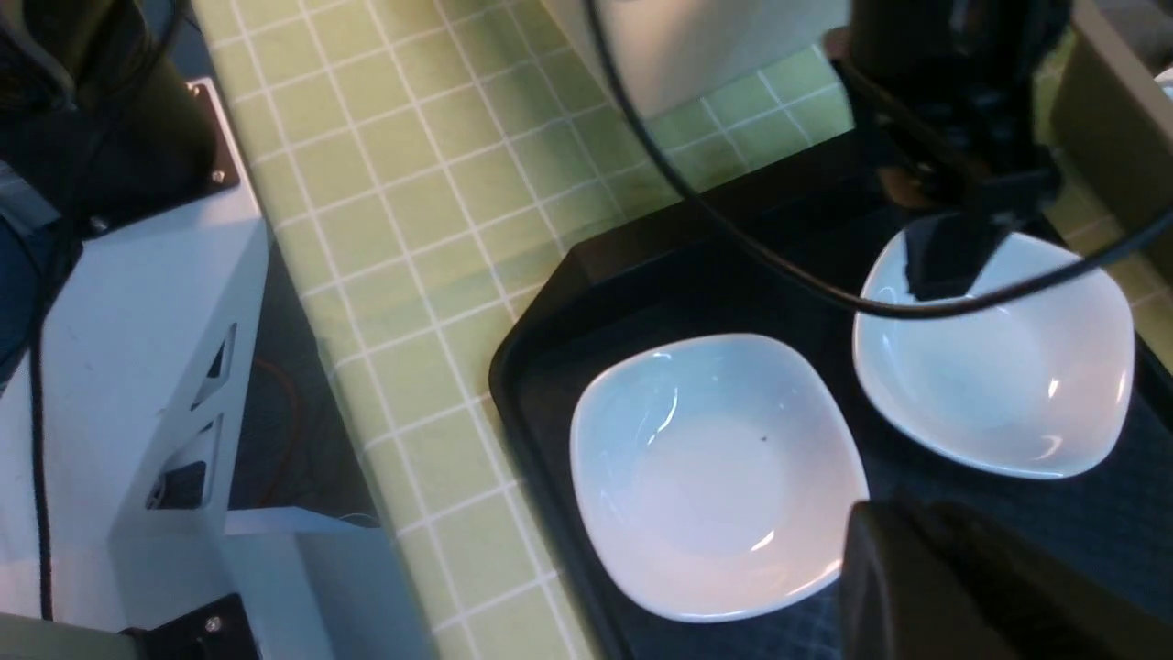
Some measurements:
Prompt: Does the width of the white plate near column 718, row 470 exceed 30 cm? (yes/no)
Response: no

